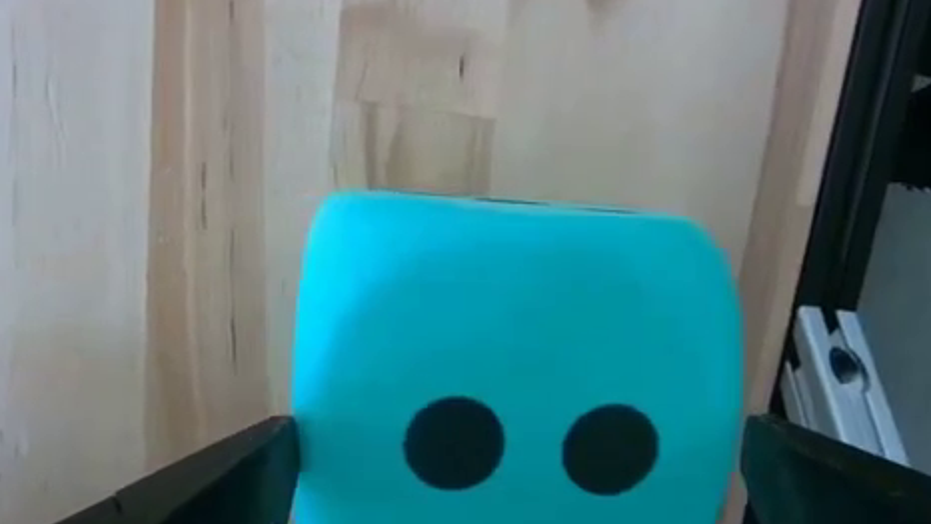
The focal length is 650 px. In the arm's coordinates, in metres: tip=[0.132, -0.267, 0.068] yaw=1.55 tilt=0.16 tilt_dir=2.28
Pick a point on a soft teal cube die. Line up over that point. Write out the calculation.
Soft teal cube die: at (510, 321)
Going straight down, the gripper lands at: (525, 438)
Gap right in the picture ≈ -0.003 m
Gap up in the picture ≈ 0.022 m
Picture right, in the arm's axes = (cos(yaw), sin(yaw)) = (cos(1.55), sin(1.55)) = (0.021, 1.000)
Picture up, in the arm's axes = (-sin(yaw), cos(yaw)) = (-1.000, 0.021)
Move = gap right · picture right + gap up · picture up = -0.003 · (0.021, 1.000) + 0.022 · (-1.000, 0.021) = (-0.022, -0.003) m
New position = tip + move = (0.132, -0.267) + (-0.022, -0.003) = (0.110, -0.270) m
Distance to move = √((-0.022)² + (-0.003)²) = 0.022 m
Lined up to begin with (within 0.02 m)? 0.022 ≥ 0.02, so no
